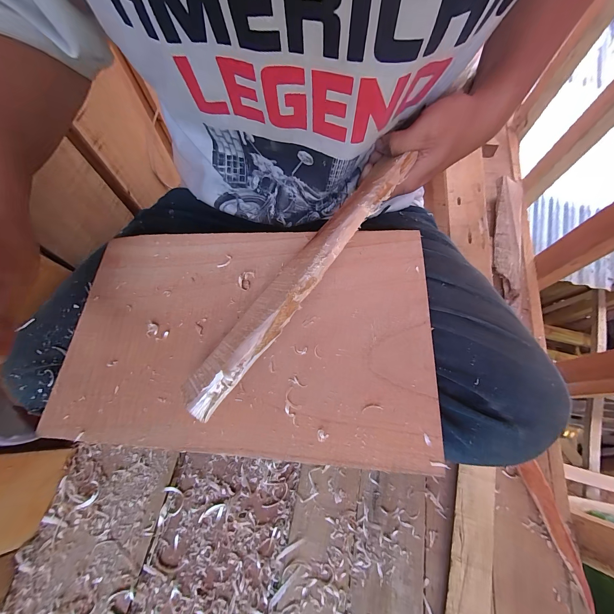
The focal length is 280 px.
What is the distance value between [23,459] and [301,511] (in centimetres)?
35.8

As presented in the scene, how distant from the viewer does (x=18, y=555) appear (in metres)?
0.362

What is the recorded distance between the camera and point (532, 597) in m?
0.342

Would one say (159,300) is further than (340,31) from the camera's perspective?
Yes

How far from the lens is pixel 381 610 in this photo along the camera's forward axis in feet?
1.136

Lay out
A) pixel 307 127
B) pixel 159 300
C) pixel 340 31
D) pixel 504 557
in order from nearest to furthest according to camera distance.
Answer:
pixel 340 31 → pixel 307 127 → pixel 159 300 → pixel 504 557

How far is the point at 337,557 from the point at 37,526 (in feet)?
1.337

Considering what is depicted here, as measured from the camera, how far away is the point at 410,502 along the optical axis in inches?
15.31

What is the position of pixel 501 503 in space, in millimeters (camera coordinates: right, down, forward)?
(267, 269, 383)

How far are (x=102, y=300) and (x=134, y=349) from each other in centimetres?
6.7

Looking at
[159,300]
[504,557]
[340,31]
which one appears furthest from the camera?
[504,557]

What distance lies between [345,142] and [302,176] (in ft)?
0.197

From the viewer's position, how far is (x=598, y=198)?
1.653 meters

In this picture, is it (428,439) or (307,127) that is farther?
(307,127)

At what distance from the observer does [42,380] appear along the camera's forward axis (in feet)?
0.881

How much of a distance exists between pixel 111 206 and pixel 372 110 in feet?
1.345

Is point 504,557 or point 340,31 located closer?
point 340,31

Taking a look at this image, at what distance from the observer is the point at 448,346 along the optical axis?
0.797 feet

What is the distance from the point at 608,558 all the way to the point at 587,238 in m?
0.415

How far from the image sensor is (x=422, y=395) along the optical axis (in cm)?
21.5

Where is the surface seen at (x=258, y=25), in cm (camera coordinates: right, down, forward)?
(-3.1, -18.0, 17.8)

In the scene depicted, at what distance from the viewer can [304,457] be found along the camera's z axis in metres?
0.208

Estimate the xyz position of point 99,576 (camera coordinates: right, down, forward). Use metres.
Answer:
(-0.268, 0.349, 0.362)
